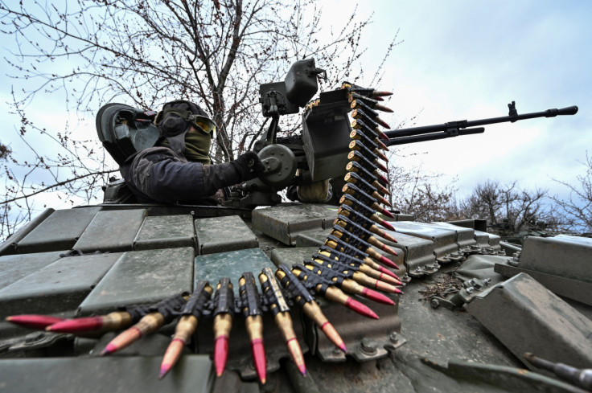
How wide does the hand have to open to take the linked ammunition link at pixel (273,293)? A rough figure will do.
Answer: 2 cm
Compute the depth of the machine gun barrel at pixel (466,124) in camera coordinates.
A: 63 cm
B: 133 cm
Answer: B: 133 cm
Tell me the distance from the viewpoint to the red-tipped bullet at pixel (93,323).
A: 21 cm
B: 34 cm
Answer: B: 34 cm
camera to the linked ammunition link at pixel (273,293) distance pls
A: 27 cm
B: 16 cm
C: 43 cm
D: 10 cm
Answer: C: 43 cm
